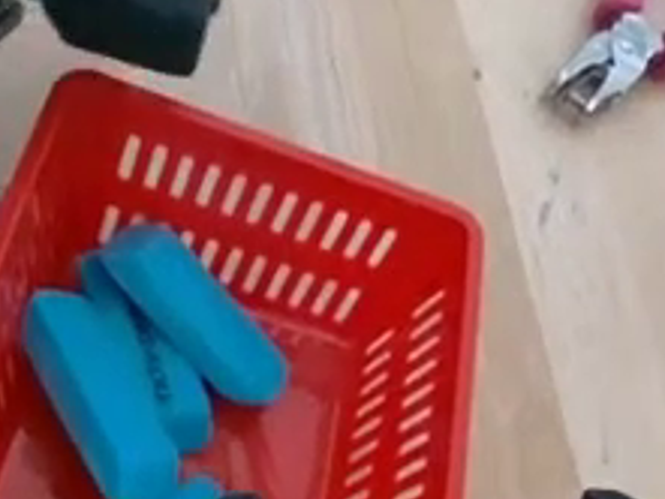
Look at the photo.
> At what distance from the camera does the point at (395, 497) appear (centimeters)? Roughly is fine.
approximately 23 cm
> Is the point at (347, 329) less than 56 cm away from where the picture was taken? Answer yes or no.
yes
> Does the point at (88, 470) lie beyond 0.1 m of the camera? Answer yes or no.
yes
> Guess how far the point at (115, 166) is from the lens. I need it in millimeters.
approximately 252 mm
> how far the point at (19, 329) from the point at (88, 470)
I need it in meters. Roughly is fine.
approximately 0.04 m
